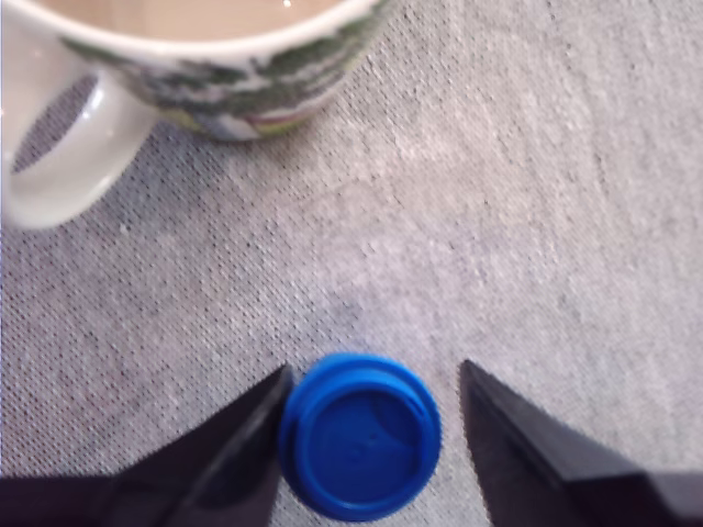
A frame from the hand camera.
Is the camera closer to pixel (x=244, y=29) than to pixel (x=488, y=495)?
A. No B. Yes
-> A
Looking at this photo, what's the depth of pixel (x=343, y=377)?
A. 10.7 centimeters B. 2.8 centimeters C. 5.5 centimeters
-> A
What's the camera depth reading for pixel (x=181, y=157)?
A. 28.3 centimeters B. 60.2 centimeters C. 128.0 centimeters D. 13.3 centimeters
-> D
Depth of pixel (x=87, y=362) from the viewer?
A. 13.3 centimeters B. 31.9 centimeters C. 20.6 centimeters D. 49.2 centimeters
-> A
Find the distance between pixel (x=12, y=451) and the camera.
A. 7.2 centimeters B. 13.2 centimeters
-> B
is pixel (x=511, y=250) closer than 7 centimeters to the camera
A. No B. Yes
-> A
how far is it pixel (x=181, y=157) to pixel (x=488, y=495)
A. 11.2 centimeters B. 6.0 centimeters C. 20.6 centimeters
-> A
